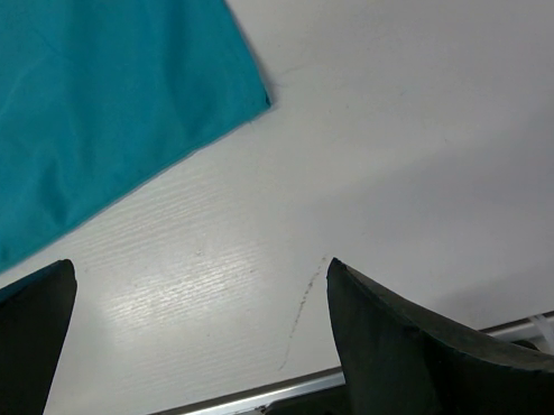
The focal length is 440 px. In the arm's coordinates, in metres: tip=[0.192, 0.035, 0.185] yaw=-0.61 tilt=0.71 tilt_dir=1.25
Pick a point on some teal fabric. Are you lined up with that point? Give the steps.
Teal fabric: at (24, 84)
Where the gripper would land if lowered straight down: (269, 195)
Gap right in the image: about -0.195 m
Gap up in the image: about 0.082 m
Image right, in the arm's axes = (cos(yaw), sin(yaw)) = (cos(-0.61), sin(-0.61)) = (0.820, -0.573)
Image up, in the arm's axes = (-sin(yaw), cos(yaw)) = (0.573, 0.820)
Move = gap right * image right + gap up * image up = -0.195 * (0.820, -0.573) + 0.082 * (0.573, 0.820) = (-0.113, 0.179) m
Target = tip + move = (0.192, 0.035) + (-0.113, 0.179) = (0.079, 0.214) m
Distance to move = sqrt((-0.113)^2 + 0.179^2) = 0.212 m
Lined up (within 0.02 m)? 0.212 >= 0.02, so no
